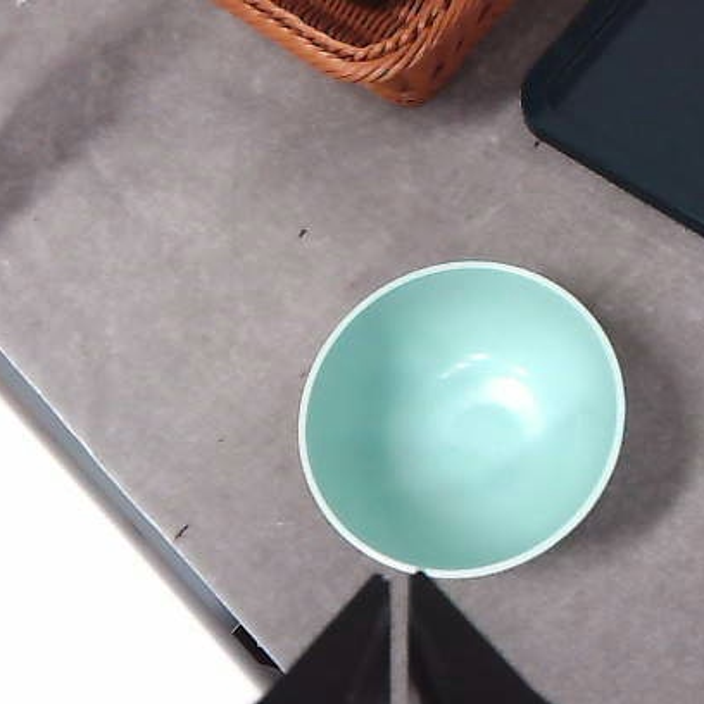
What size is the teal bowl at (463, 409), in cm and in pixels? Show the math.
True size ~ 12.0 cm
Edges: (299, 420), (623, 420)
Size in the image = 623 - 299 = 324 px
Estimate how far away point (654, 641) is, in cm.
28.9
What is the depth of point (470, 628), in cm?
10.1
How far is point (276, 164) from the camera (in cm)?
41.2
